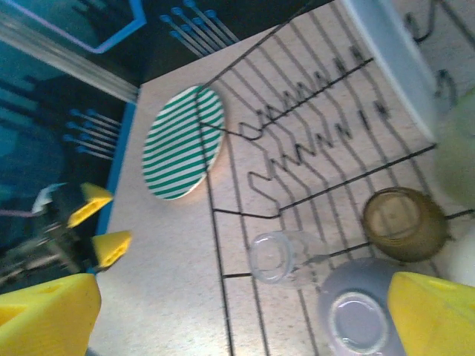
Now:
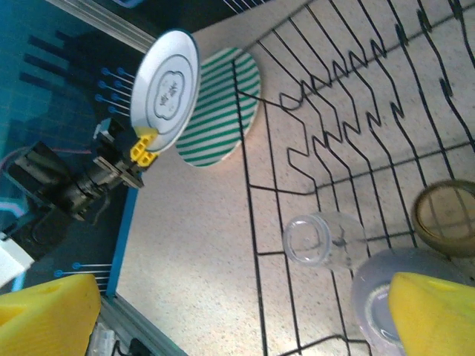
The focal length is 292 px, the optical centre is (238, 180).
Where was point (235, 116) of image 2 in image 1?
[199, 149]
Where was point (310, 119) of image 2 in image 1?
[271, 146]
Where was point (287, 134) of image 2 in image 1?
[251, 162]
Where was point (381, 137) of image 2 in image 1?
[335, 158]
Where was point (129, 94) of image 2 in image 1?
[99, 134]
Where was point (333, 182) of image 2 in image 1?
[295, 203]
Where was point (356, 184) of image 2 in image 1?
[317, 204]
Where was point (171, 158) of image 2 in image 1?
[140, 193]
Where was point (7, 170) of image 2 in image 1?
moved
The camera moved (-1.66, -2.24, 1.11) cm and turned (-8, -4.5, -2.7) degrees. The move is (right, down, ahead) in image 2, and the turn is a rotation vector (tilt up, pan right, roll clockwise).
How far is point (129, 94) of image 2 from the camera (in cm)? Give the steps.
In image 1: (99, 134)
Lens distortion: small
With the camera's turn undone = (99, 134) rotated by (8, 4.5, 2.7) degrees = (125, 87)
Shift in y = 87 − 94 = -7 px, too small to triangulate
Depth ≈ 82.1 cm
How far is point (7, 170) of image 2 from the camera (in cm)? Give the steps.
In image 1: it moved, so can't triangulate
Depth ≈ 41.1 cm
